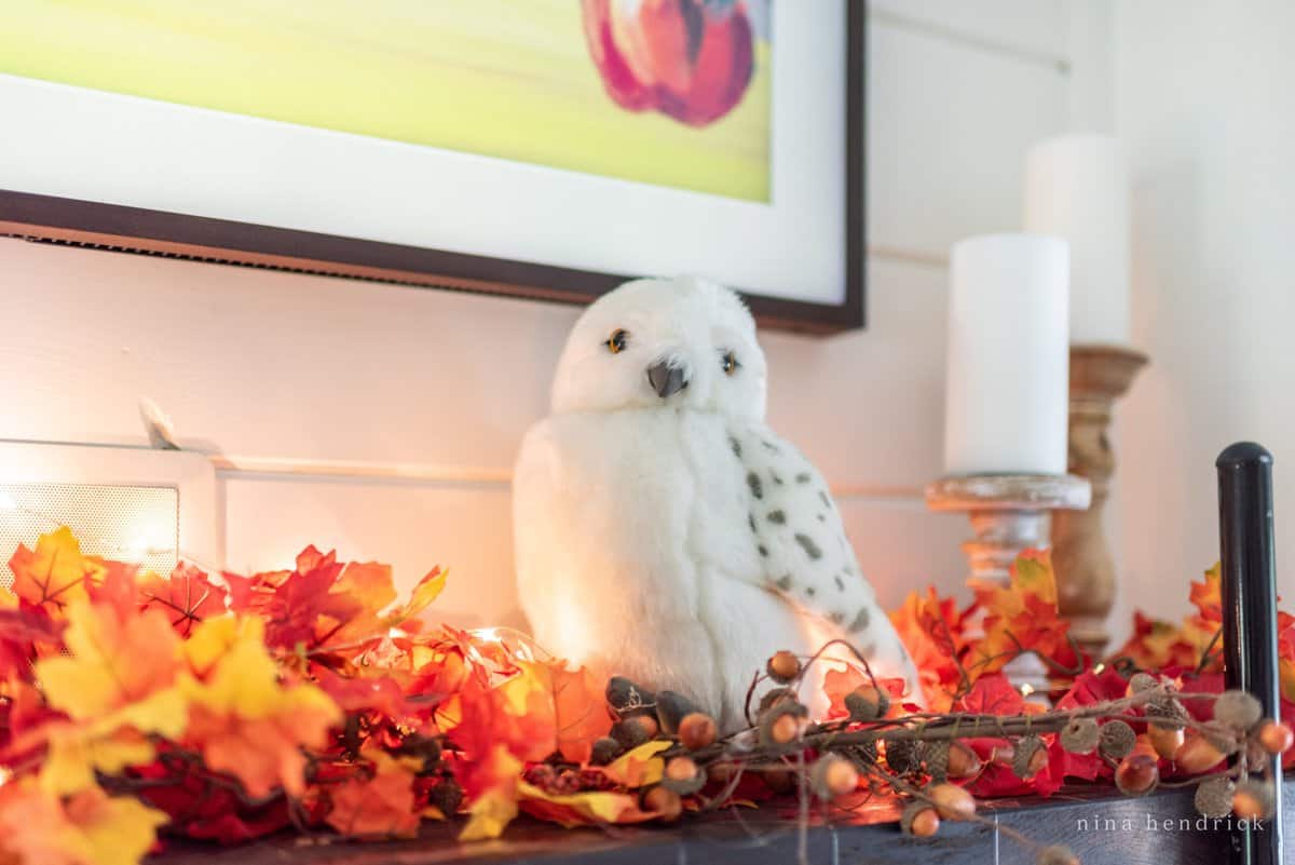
Could you estimate how far the stuffed white owl is from the camera, in millimeters? Answer in JSON.
Answer: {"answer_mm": 922}
Check which is bigger: the stuffed white owl or the white pillar candle at column 1006, row 356. Answer in JSON.
Answer: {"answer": "stuffed white owl"}
Any idea how wide the white pillar candle at column 1006, row 356 is, in millimeters? Answer in JSON.
Answer: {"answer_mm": 81}
Need the wooden candlestick holder at column 1100, row 469's length. Answer in millimeters. Answer in JSON.
Answer: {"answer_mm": 225}
Let me know the depth of the white pillar candle at column 1006, row 356. Answer in millimeters. Answer in JSON.
Answer: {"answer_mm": 1146}
How far does the camera sit from the wooden candlestick holder at column 1100, row 469, in millimeters? Answer in JSON.
Answer: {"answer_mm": 1254}
